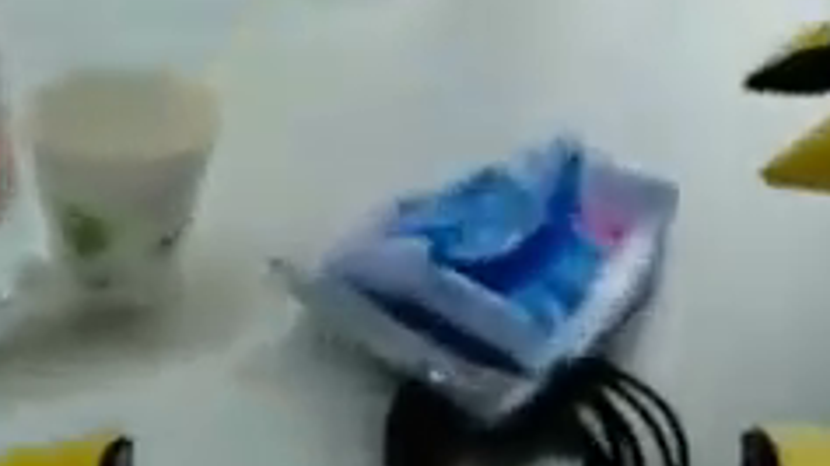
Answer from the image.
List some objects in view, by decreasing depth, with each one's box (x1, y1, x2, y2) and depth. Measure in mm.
1. white paper cup: [28, 70, 221, 305], 255 mm
2. blue plastic packet: [280, 137, 676, 427], 254 mm

